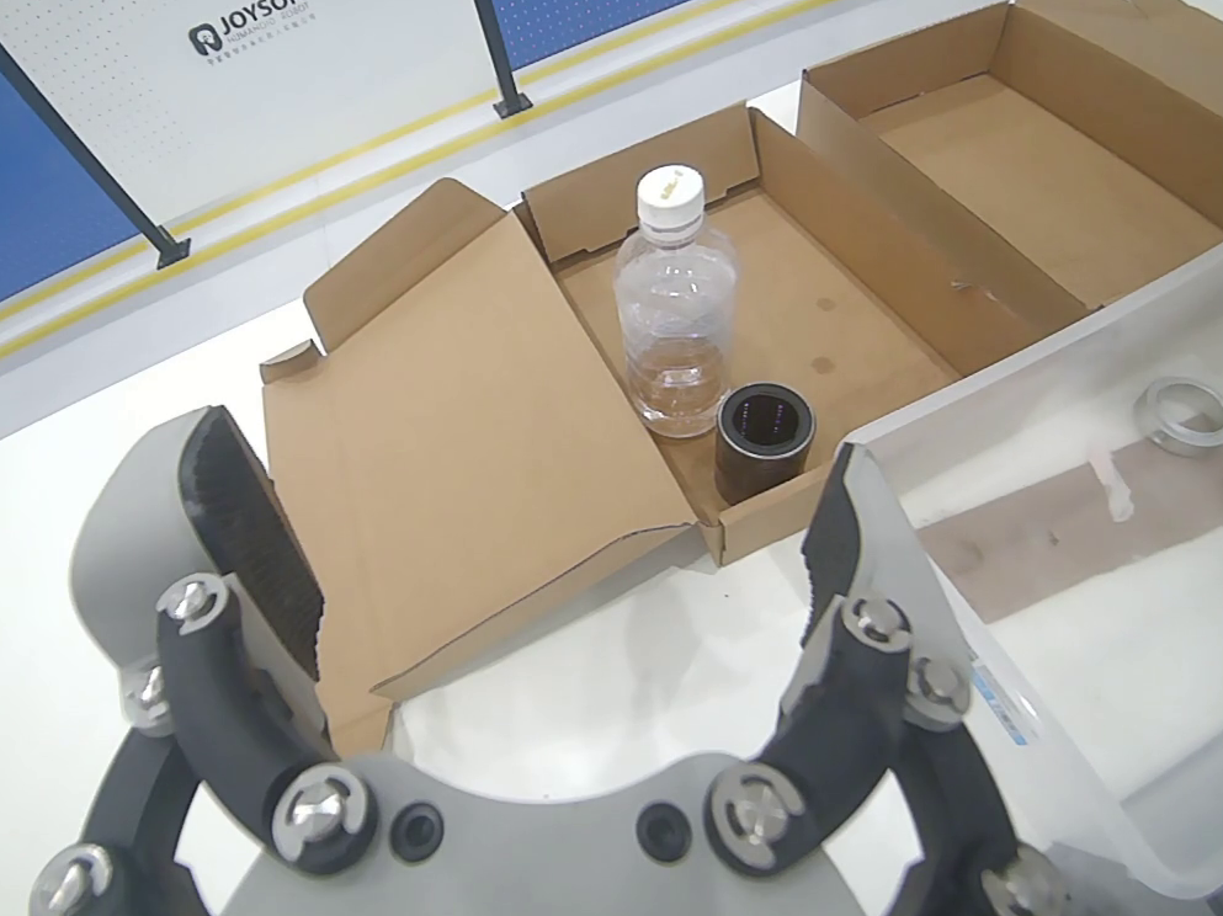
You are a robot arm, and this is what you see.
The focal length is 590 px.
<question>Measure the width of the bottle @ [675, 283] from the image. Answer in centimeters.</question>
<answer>Just about 6.0 cm.</answer>
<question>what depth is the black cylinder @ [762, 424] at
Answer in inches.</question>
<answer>About 13.3 in from the camera.</answer>
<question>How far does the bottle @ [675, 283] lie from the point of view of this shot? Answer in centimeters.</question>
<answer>Estimated at 29.6 cm.</answer>
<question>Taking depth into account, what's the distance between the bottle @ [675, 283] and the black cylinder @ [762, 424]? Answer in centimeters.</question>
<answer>The distance is about 10.2 cm.</answer>
